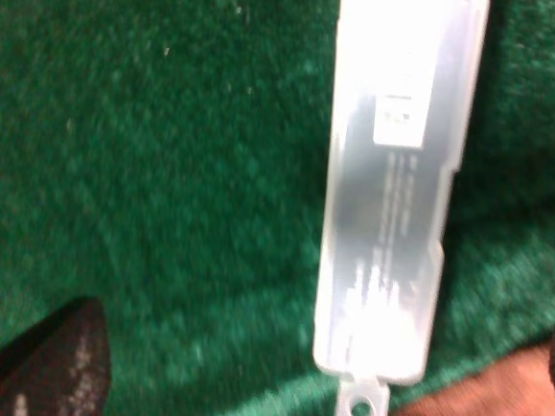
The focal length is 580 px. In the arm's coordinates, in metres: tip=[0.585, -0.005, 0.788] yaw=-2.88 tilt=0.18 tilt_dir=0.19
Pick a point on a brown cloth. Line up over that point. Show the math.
Brown cloth: pixel (478, 393)
Spot straight below the gripper: (351, 227)
Gap right in the picture ≈ 0.041 m
Gap up in the picture ≈ -0.062 m
Picture right, in the arm's axes = (cos(yaw), sin(yaw)) = (cos(-2.88), sin(-2.88)) = (-0.966, -0.259)
Picture up, in the arm's axes = (-sin(yaw), cos(yaw)) = (0.259, -0.966)
Move = gap right × picture right + gap up × picture up = 0.041 × (-0.966, -0.259) + (-0.062) × (0.259, -0.966) = (-0.056, 0.049) m
Goal = tip + move = (0.585, -0.005) + (-0.056, 0.049) = (0.529, 0.044) m
Length of the move = √((-0.056)² + 0.049²) = 0.074 m
Already lined up (within 0.02 m)? 0.074 ≥ 0.02, so no
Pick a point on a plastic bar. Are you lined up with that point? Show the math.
Plastic bar: pixel (402, 167)
Spot straight below the gripper: (351, 227)
Gap right in the picture ≈ 0.013 m
Gap up in the picture ≈ 0.019 m
Picture right, in the arm's axes = (cos(yaw), sin(yaw)) = (cos(-2.88), sin(-2.88)) = (-0.966, -0.259)
Picture up, in the arm's axes = (-sin(yaw), cos(yaw)) = (0.259, -0.966)
Move = gap right × picture right + gap up × picture up = 0.013 × (-0.966, -0.259) + 0.019 × (0.259, -0.966) = (-0.008, -0.022) m
Goal = tip + move = (0.585, -0.005) + (-0.008, -0.022) = (0.577, -0.027) m
Length of the move = √((-0.008)² + (-0.022)²) = 0.023 m
Lined up (within 0.02 m)? 0.023 ≥ 0.02, so no
